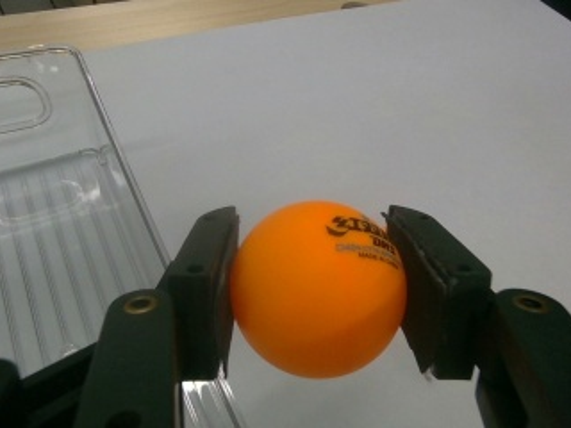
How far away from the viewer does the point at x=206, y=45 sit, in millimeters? About 331 mm.
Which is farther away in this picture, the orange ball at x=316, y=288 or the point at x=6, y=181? The point at x=6, y=181 lies farther out.
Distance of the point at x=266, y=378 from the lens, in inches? Depth: 7.5 in.
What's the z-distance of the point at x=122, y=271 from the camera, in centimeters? Close to 20.6 cm.
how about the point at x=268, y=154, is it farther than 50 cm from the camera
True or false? false
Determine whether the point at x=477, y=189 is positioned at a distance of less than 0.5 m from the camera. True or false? true
